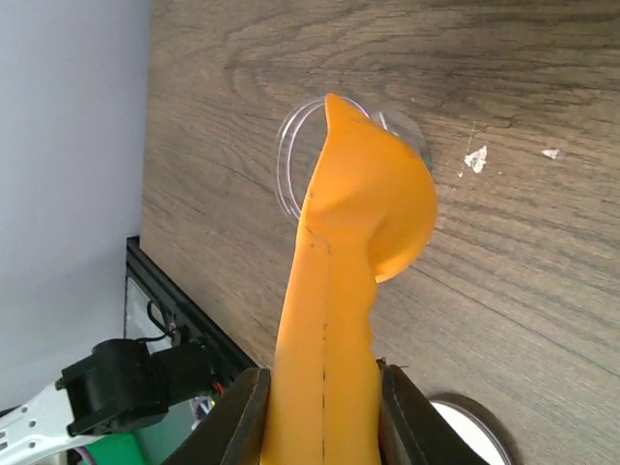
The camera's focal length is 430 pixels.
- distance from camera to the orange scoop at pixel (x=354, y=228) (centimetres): 12.2
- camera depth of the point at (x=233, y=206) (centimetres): 44.8
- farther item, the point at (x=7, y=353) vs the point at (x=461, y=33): point at (x=7, y=353)
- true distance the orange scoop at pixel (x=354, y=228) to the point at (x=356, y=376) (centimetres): 4.8
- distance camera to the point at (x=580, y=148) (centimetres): 20.4
